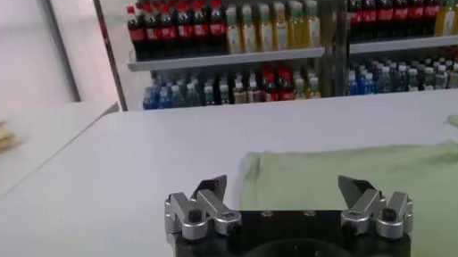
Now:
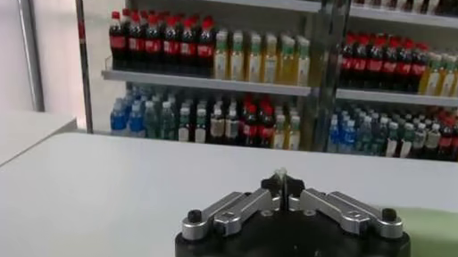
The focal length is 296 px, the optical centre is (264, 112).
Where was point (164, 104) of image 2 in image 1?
[189, 86]
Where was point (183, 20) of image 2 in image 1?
[192, 3]
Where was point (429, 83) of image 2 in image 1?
[446, 23]
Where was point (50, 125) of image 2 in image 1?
[100, 109]
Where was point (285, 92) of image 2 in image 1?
[300, 56]
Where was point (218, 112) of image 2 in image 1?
[239, 86]
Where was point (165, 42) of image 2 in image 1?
[180, 27]
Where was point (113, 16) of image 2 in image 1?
[129, 11]
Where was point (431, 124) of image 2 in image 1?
[452, 65]
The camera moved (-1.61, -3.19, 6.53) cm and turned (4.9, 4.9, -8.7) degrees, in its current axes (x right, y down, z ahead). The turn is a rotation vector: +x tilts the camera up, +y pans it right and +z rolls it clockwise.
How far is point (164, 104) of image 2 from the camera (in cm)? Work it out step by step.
Match in image 1: (189, 86)
Lens distortion: small
Corrected for the turn = (189, 86) rotated by (-4.9, -4.9, 8.7) degrees = (165, 98)
Parallax in y = 98 - 104 = -6 px, too small to triangulate
Depth ≈ 129.9 cm
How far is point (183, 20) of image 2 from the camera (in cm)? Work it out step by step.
Match in image 1: (192, 3)
Lens distortion: small
Corrected for the turn = (192, 3) rotated by (-4.9, -4.9, 8.7) degrees = (183, 17)
Parallax in y = 17 - 20 = -3 px, too small to triangulate
Depth ≈ 124.8 cm
